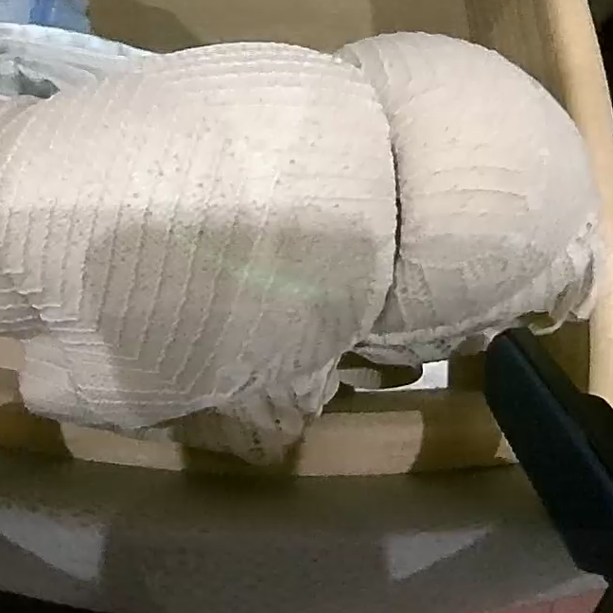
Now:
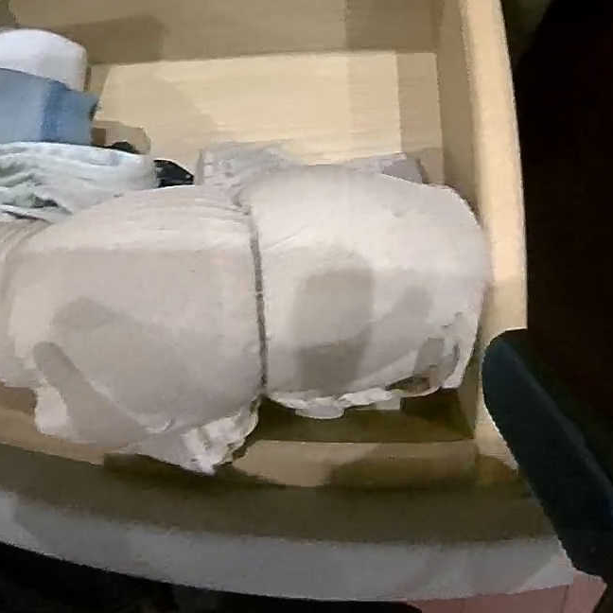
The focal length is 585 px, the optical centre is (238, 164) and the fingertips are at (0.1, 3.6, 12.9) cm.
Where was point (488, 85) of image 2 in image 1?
[573, 45]
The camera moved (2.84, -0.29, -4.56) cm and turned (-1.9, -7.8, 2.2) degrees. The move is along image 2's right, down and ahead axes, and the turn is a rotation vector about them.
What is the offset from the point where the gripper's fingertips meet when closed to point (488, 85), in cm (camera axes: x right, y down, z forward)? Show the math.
Same point in image 1: (573, 45)
Lens distortion: too large to triangulate
Depth by eye ~ 16.5 cm
Right of the camera ~ 7.6 cm
Down from the camera ~ -2.4 cm
From the fingertips = (right, down, depth) - fingertips = (7.6, -2.4, 16.5) - (0.1, 3.6, 12.9) = (7.5, -6.0, 3.6) cm
Would the fingertips close on that exact spot? no
